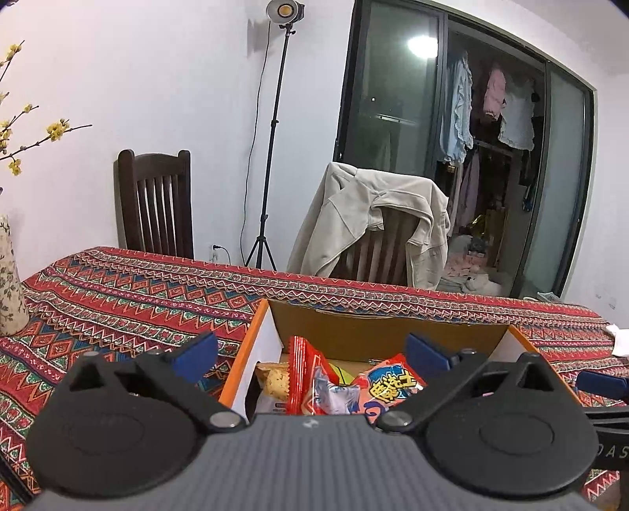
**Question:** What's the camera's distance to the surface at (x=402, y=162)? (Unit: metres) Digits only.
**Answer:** 1.86

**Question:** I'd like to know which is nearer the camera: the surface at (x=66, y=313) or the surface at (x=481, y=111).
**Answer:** surface at (x=66, y=313)

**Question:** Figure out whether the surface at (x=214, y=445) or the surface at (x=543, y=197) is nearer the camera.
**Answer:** surface at (x=214, y=445)

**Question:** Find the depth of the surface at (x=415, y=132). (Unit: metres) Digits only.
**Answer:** 1.78

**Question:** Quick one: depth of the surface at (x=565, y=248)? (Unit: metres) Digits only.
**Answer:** 1.93

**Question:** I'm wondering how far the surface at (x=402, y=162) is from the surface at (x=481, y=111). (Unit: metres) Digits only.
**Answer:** 1.17

